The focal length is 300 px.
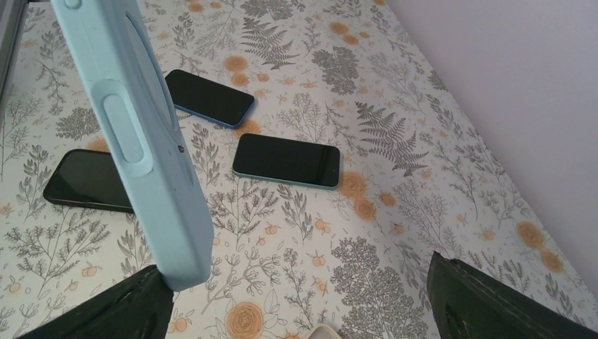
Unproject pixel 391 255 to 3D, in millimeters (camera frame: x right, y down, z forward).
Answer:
(115, 105, 383)

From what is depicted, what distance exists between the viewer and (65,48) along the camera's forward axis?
0.488 meters

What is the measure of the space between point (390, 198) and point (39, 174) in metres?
0.457

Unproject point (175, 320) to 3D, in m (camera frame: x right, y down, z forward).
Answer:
(-0.130, 0.155, 0.315)

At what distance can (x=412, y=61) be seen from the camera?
1.957 ft

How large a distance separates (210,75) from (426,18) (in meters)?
0.438

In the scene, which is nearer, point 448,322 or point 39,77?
point 448,322

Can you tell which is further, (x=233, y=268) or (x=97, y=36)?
(x=233, y=268)

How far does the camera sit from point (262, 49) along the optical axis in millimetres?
552

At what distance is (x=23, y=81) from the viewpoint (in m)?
0.444

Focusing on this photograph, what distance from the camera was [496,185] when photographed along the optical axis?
0.464m

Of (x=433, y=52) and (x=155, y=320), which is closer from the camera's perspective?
(x=155, y=320)

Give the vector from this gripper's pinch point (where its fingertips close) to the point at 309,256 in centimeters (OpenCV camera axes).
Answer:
(1.0, 6.8, 27.3)

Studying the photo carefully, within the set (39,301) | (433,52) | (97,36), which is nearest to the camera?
(97,36)

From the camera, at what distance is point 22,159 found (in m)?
0.381

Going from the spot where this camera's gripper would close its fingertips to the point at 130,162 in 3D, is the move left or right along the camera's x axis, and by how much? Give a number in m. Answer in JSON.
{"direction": "left", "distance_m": 0.048}

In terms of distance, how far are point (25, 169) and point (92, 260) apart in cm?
15.8

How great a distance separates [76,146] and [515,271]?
0.605 meters

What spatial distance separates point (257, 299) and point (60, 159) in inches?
11.89

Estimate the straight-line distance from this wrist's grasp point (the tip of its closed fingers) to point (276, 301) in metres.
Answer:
0.267

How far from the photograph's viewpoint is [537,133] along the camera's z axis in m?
0.433

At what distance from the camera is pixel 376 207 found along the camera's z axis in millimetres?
416

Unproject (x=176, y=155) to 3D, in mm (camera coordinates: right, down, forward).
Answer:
(-45, -6, 110)

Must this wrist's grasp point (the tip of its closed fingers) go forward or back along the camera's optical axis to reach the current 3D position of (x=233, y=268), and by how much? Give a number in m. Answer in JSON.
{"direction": "forward", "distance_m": 0.253}

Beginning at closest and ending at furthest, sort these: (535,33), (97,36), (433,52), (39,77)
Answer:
(97,36) → (535,33) → (39,77) → (433,52)

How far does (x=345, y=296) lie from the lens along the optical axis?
0.350 metres

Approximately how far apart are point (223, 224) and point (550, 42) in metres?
0.488
